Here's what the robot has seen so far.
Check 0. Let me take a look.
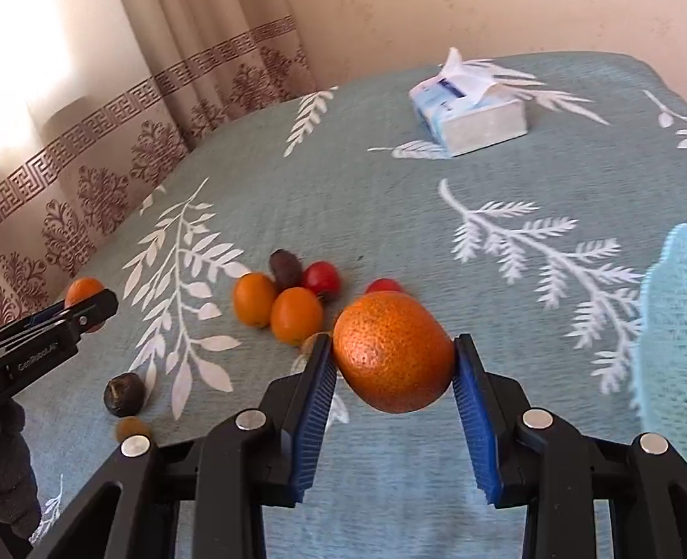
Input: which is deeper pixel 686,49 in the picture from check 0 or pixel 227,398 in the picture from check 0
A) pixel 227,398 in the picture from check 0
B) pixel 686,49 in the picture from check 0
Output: B
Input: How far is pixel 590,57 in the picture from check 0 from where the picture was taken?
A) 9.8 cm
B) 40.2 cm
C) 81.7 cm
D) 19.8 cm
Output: B
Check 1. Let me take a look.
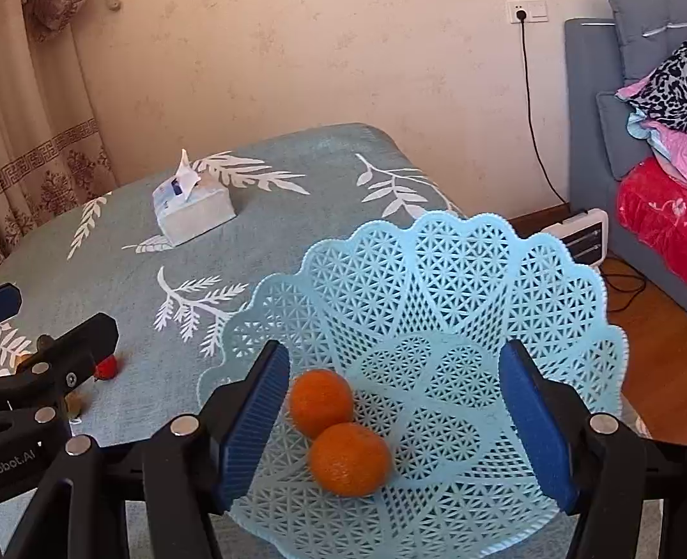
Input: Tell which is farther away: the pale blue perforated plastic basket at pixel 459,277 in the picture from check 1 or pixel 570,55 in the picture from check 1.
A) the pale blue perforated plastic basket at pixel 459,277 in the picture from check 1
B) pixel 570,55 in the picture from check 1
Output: B
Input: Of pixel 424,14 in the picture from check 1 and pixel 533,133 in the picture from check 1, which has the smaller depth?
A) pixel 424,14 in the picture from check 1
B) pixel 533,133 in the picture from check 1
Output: A
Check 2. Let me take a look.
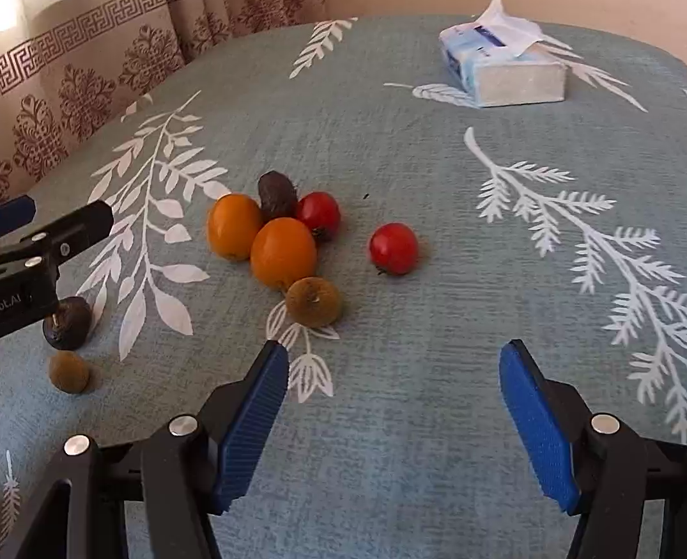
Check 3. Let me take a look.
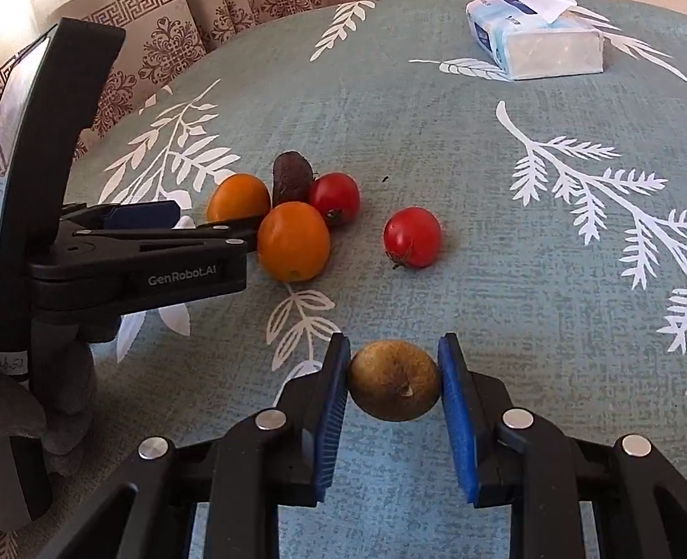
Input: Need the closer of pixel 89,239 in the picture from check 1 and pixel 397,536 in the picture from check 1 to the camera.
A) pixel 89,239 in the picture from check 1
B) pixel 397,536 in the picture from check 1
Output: B
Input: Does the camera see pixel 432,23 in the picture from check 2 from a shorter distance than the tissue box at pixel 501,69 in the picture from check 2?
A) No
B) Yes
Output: A
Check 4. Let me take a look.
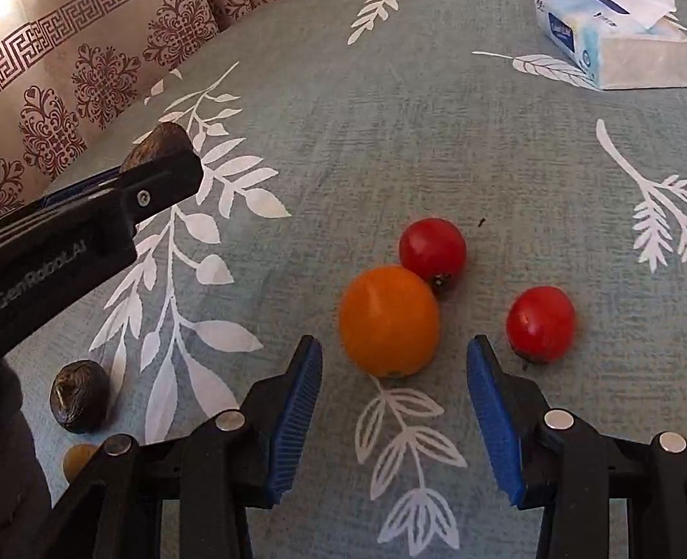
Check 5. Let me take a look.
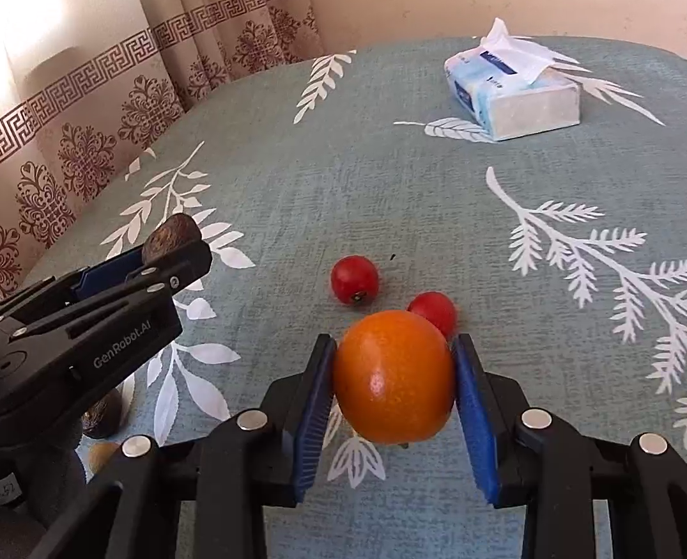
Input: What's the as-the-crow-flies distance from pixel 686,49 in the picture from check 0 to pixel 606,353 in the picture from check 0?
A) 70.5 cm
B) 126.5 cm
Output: B
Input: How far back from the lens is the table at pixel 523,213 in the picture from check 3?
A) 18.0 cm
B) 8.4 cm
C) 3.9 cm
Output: A
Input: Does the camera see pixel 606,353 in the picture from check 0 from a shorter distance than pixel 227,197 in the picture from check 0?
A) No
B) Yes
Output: B
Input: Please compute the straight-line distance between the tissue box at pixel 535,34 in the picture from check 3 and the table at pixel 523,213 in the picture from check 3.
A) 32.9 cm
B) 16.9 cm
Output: B
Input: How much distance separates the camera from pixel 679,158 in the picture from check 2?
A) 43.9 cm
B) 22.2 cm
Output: B
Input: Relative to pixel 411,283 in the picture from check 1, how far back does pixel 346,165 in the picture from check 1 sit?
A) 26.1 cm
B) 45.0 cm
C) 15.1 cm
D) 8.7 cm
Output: A
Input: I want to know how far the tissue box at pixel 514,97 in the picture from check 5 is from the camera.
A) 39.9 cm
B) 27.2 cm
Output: B
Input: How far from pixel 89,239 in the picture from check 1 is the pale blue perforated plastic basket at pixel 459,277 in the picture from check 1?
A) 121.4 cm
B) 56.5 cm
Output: B
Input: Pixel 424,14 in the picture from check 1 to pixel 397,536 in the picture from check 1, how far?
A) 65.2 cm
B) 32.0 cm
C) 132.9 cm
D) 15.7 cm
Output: C
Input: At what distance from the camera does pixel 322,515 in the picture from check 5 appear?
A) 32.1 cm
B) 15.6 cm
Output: B
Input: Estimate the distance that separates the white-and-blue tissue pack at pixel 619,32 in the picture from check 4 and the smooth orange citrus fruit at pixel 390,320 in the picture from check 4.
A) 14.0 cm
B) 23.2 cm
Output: B
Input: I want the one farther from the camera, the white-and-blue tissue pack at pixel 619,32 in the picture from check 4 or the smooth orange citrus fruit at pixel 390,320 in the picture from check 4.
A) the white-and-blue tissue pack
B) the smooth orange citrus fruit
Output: A
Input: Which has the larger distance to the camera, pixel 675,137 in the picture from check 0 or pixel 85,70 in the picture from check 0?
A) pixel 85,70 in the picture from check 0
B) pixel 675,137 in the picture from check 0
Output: A
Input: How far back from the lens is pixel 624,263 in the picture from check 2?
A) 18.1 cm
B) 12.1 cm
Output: A
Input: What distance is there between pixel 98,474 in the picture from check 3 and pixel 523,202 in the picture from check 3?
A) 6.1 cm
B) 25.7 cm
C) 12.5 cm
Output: B
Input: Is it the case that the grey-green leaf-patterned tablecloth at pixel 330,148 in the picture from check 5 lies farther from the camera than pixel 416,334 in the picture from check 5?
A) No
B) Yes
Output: B
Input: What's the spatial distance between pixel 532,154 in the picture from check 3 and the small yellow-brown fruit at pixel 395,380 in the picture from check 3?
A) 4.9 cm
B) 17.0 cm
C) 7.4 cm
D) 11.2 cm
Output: B
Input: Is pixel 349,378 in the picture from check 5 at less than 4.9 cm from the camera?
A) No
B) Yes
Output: A
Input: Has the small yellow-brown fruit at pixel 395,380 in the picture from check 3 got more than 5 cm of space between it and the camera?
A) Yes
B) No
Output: A
